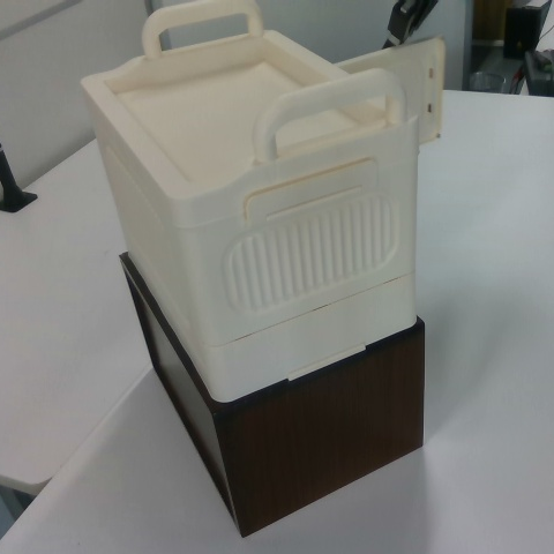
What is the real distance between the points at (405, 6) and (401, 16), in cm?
1.4
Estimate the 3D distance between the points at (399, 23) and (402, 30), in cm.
1.2
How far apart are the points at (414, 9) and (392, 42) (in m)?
0.07
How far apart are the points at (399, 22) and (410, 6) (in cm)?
2.7
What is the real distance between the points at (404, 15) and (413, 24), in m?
0.05
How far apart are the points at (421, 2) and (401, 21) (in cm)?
3.6
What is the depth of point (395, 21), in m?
0.95
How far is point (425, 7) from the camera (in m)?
0.95
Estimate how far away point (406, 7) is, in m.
0.93
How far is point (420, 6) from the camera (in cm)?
94.5
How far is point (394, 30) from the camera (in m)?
0.97
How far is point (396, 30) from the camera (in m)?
0.97
